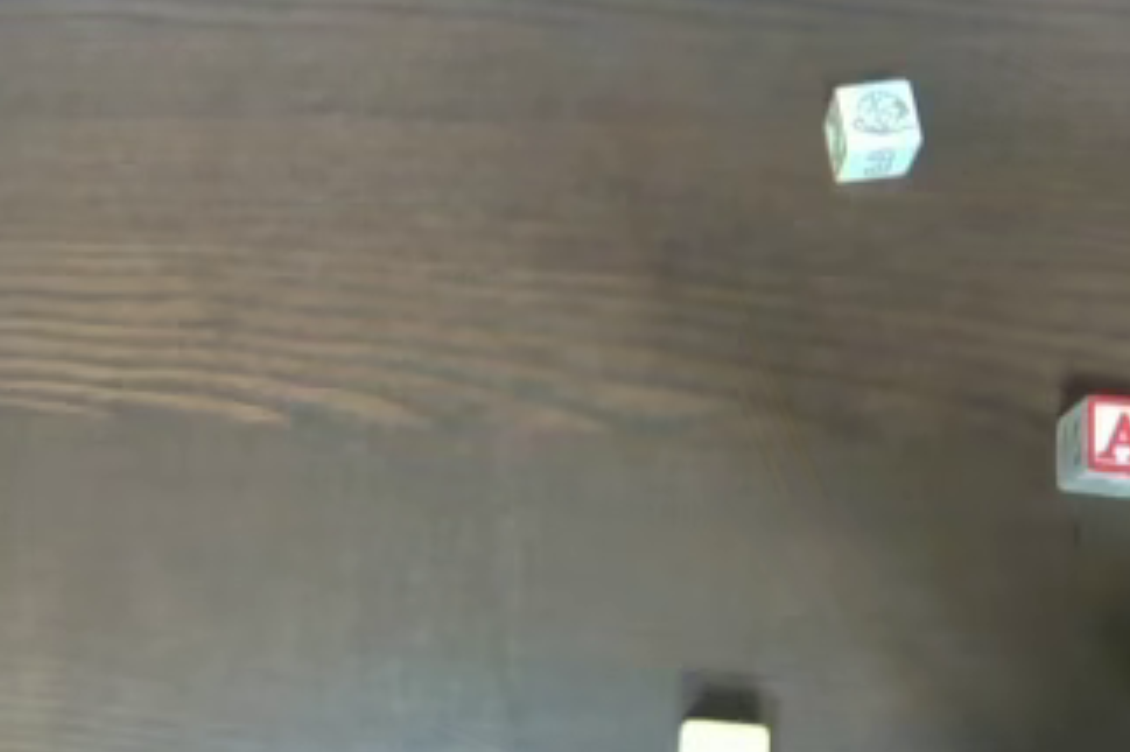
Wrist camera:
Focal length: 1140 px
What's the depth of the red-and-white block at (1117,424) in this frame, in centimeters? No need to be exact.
41 cm
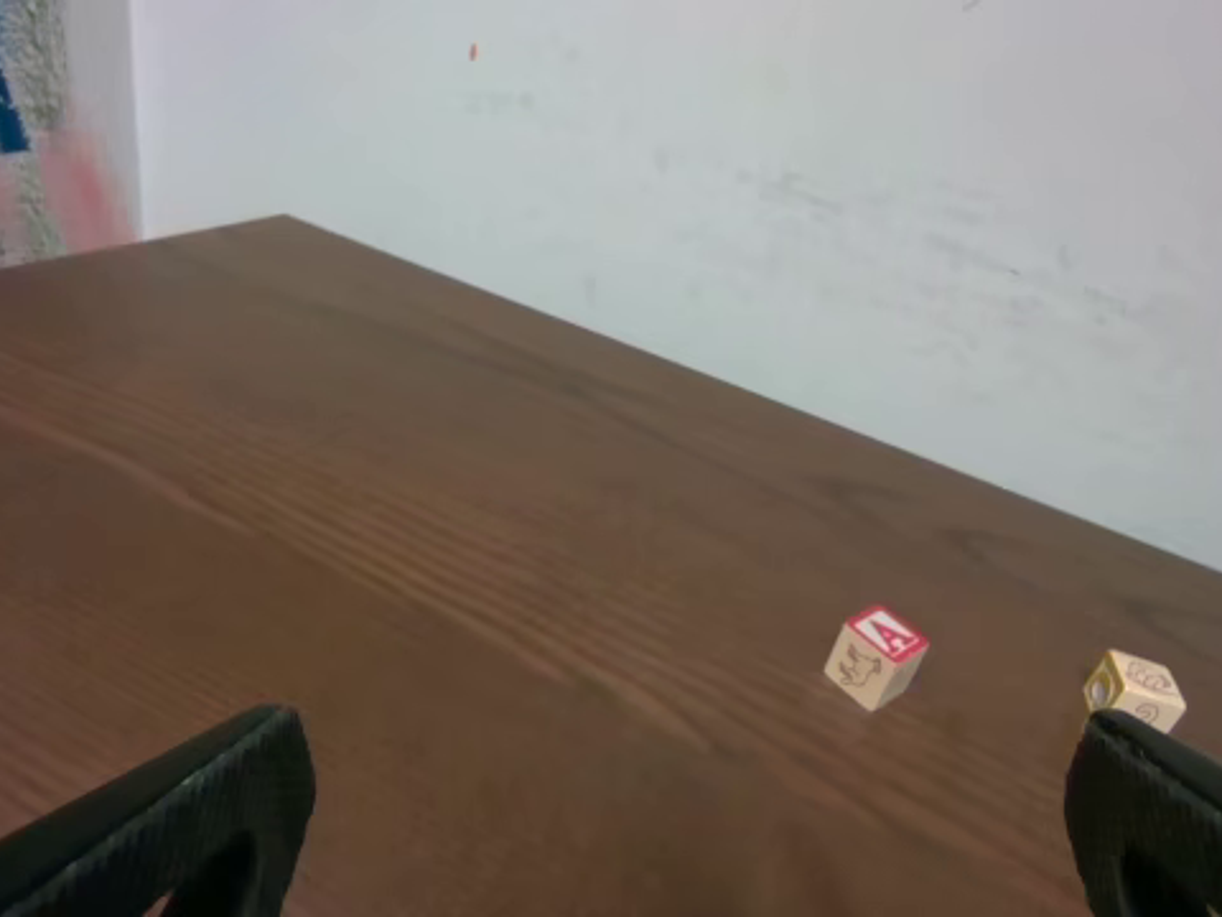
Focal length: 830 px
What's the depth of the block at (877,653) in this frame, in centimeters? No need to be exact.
36 cm
